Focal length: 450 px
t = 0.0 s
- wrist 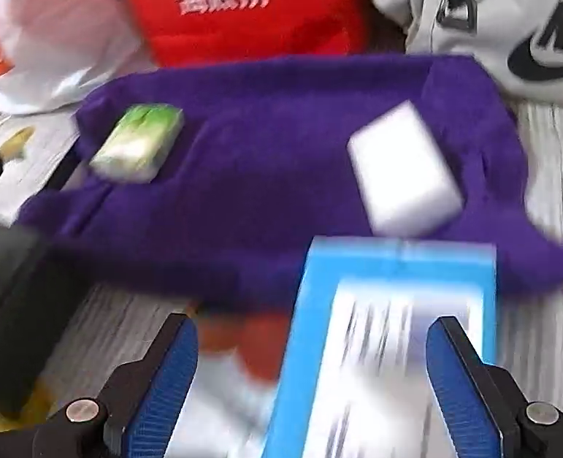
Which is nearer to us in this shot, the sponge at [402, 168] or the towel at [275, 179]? the sponge
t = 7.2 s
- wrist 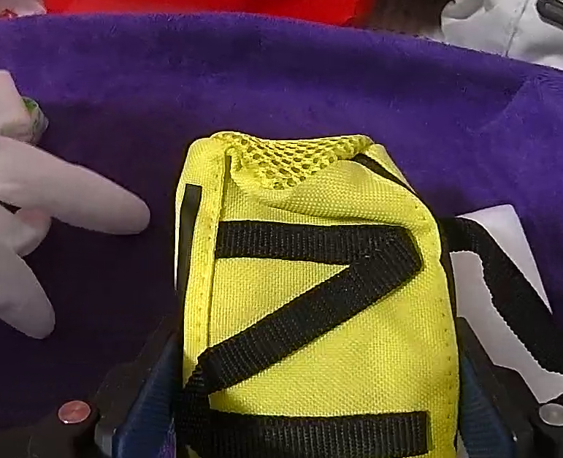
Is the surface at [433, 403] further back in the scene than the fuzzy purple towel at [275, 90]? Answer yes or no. no
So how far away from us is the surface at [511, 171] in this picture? 6.3 in
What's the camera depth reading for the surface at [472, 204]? 6.7 in
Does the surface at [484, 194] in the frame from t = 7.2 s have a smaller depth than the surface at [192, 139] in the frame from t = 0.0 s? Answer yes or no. yes
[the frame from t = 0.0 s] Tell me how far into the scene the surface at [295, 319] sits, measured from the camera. 7.5 in
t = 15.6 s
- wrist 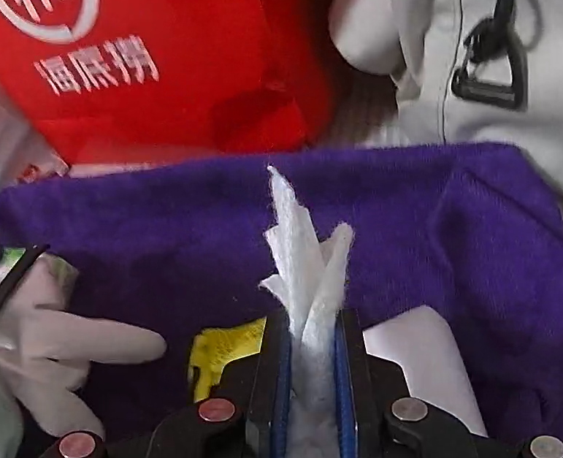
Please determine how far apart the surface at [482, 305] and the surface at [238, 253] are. 5.0 in
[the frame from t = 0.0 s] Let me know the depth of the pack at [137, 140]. 13.8 in
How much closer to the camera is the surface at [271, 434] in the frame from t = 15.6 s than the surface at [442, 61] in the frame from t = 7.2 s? 3.8 in
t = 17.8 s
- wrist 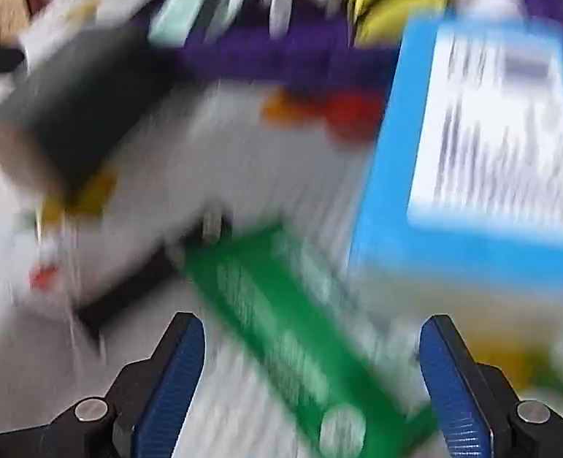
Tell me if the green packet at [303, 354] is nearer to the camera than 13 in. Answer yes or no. yes
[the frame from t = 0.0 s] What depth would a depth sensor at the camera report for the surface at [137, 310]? 11.2 in
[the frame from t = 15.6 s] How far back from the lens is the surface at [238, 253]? 9.3 in
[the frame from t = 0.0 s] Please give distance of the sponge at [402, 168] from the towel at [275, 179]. 4.1 in
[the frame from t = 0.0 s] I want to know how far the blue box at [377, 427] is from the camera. 6.0 in
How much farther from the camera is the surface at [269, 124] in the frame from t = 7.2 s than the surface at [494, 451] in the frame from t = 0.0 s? 5.0 in
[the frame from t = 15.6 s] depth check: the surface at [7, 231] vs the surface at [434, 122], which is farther the surface at [7, 231]
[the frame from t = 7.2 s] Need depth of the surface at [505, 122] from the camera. 6.4 in
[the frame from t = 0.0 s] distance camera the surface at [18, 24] 14.1 in
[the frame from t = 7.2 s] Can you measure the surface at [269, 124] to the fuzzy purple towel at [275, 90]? 0.7 in
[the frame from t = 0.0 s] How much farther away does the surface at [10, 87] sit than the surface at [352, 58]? 3.4 in
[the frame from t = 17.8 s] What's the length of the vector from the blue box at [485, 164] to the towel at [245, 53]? 7.1 in
